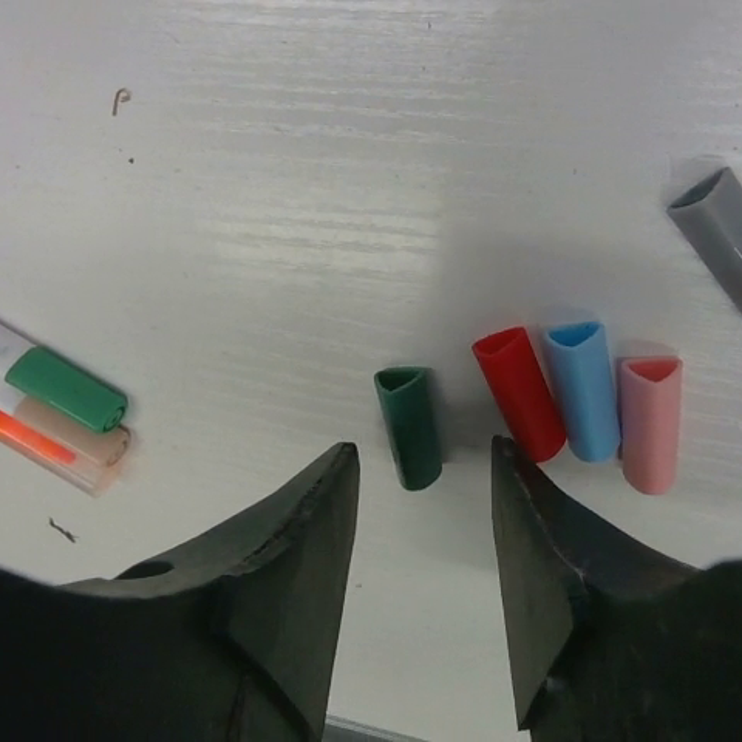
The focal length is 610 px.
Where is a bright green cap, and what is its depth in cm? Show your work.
Location: (65, 391)
Opposite edges: (19, 360), (121, 419)
Size in the image = √((121 − 19)² + (419 − 360)²) = 118 px
Real size ≈ 3.2 cm
Distance from the camera = focal length × real size ÷ size in the image = 610 × 3.2 ÷ 118 = 16.5 cm
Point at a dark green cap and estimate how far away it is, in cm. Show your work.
Location: (408, 425)
Opposite edges: (400, 368), (419, 488)
Size in the image = √((419 − 400)² + (488 − 368)²) = 121 px
Real size ≈ 3.2 cm
Distance from the camera = focal length × real size ÷ size in the image = 610 × 3.2 ÷ 121 = 16.1 cm
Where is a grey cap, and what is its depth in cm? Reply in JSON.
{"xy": [739, 249], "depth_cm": 11.2}
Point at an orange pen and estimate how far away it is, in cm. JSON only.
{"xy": [40, 441], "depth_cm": 18.2}
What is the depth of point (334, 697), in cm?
23.0
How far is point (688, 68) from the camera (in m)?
0.108
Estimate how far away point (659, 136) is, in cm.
11.4
